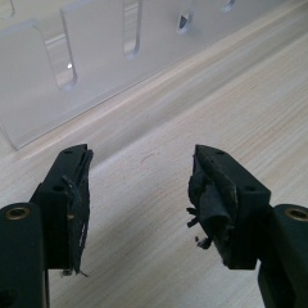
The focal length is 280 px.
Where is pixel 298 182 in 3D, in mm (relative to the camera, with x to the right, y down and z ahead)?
(78, 16, 164)

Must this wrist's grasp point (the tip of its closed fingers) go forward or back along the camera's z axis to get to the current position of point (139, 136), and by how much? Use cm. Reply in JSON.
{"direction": "forward", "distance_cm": 4.8}

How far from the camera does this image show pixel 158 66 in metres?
0.177

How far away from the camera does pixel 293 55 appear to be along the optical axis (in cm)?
21.9

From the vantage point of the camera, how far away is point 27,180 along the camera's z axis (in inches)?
5.32

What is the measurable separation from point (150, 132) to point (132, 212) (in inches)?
1.95

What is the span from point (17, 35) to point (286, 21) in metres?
0.225

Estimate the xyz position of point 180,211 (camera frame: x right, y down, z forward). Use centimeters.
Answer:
(1.3, 2.9, 14.3)

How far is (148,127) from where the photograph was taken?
16.5 cm

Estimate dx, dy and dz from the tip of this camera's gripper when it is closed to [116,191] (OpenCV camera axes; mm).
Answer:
(-15, 13, 28)

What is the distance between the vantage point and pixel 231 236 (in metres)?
0.078

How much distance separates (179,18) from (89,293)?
0.145m

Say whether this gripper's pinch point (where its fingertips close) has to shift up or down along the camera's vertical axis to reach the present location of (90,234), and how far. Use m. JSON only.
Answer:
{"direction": "down", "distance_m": 0.031}

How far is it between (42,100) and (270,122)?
0.448 ft

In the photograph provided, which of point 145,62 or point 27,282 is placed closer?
point 27,282

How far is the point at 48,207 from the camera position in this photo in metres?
0.070

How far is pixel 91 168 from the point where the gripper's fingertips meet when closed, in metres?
0.043

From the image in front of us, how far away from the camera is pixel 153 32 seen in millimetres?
147

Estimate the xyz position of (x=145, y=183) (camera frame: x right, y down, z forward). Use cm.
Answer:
(-0.5, 1.6, 14.6)

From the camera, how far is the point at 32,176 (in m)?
0.137

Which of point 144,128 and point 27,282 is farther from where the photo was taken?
point 144,128

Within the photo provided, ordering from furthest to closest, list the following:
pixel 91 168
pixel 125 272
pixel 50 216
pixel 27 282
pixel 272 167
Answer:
pixel 272 167 → pixel 91 168 → pixel 125 272 → pixel 50 216 → pixel 27 282

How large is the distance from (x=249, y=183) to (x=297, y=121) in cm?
12.9

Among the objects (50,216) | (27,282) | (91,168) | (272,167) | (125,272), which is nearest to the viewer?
(27,282)

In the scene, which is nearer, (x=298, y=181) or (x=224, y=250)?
(x=224, y=250)

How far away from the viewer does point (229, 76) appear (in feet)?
0.649

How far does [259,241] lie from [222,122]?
4.29 inches
